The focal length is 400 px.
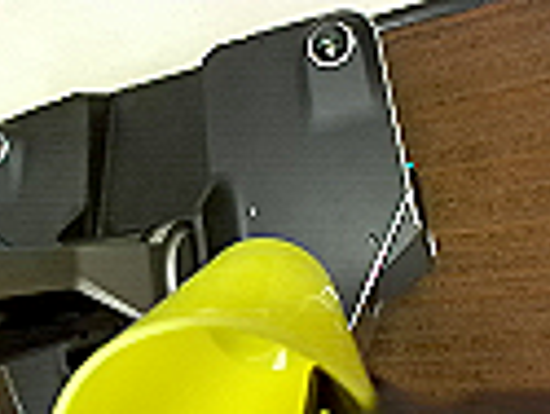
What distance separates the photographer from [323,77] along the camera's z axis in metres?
0.469

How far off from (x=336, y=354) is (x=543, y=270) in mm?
636

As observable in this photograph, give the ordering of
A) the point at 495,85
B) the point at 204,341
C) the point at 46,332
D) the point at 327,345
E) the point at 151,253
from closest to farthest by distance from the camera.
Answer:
the point at 327,345 < the point at 204,341 < the point at 46,332 < the point at 151,253 < the point at 495,85

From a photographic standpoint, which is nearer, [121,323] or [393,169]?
[121,323]

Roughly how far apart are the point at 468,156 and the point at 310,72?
29.0 centimetres

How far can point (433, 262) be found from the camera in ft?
1.687

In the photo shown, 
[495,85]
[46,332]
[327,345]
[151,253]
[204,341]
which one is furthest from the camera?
[495,85]

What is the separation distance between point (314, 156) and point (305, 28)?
6.44 inches

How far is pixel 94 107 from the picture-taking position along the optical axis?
0.599 meters

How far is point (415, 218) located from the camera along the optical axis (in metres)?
0.416

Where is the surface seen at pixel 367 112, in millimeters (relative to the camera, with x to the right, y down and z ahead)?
(104, -106, 445)

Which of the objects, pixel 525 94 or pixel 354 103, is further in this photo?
pixel 525 94

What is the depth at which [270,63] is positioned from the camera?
496 mm

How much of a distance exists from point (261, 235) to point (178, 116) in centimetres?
23.9

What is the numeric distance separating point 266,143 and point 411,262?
226 mm

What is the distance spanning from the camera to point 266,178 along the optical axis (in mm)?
467

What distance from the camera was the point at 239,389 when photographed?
0.504ft

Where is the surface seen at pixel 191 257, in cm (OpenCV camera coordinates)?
(-8.7, 5.3, 41.9)

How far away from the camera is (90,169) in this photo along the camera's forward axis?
0.570 metres

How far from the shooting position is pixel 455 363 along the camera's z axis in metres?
0.633

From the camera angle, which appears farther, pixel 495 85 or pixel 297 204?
pixel 495 85

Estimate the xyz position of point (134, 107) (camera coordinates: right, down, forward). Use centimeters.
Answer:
(-21.6, -15.3, 61.5)

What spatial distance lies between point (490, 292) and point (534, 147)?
23.7cm
